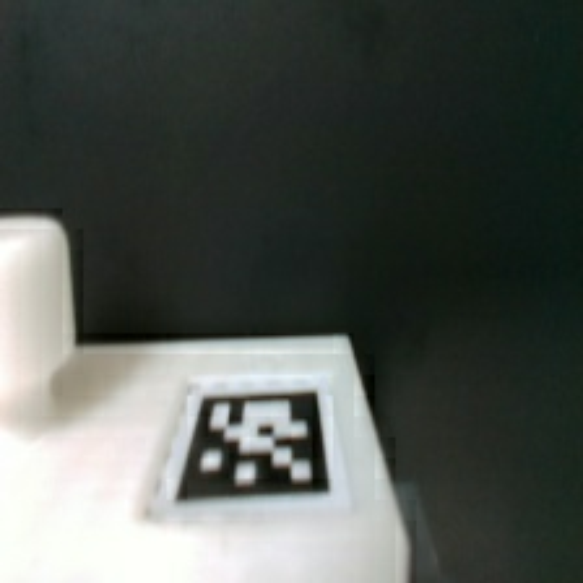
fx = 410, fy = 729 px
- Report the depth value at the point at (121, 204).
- 0.088 m
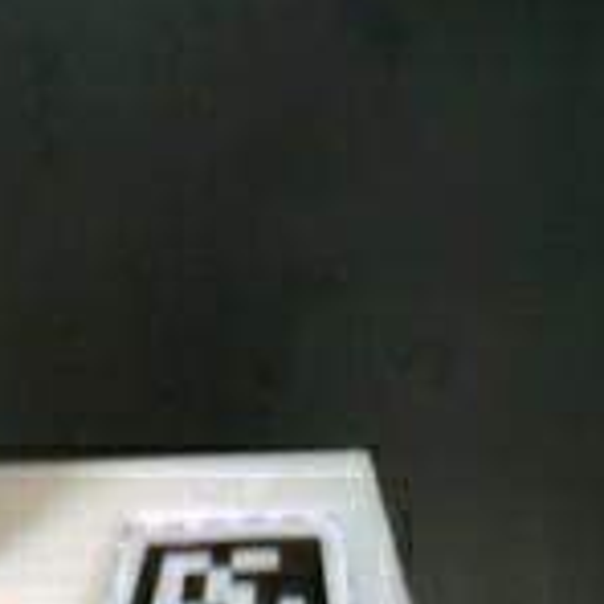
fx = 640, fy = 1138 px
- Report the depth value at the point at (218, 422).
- 0.136 m
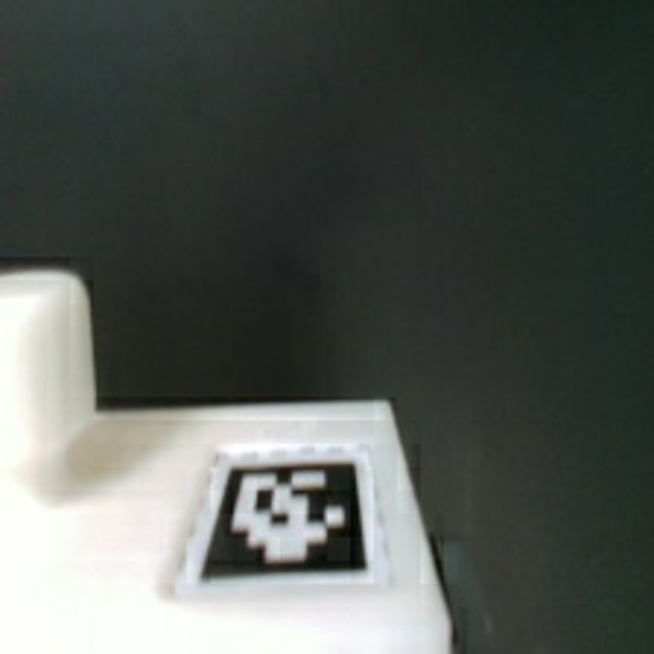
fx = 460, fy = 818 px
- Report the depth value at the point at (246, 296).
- 0.127 m
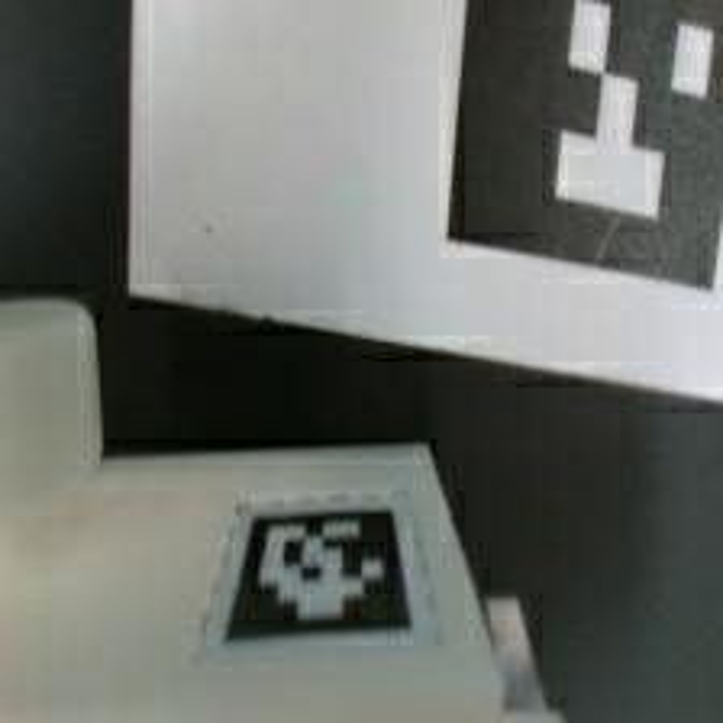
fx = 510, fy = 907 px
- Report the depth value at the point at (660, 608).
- 0.099 m
